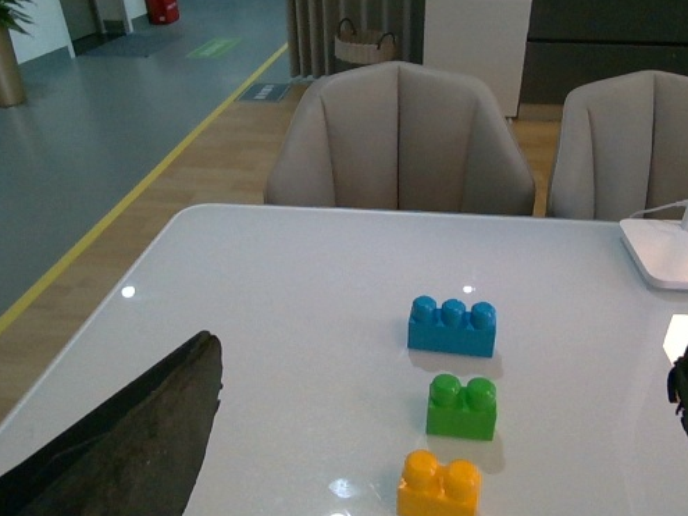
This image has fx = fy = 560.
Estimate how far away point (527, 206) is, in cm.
97.2
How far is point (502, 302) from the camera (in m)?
0.708
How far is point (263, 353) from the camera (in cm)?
62.1
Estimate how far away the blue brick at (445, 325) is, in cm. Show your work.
Real size ≈ 9.4 cm
Endpoints: (409, 322), (496, 330)
Size in the image = sqrt((496 - 409)^2 + (330 - 322)^2) = 87 px
Depth = focal length * real size / size in the image = 560 * 9.4 / 87 = 60.5 cm
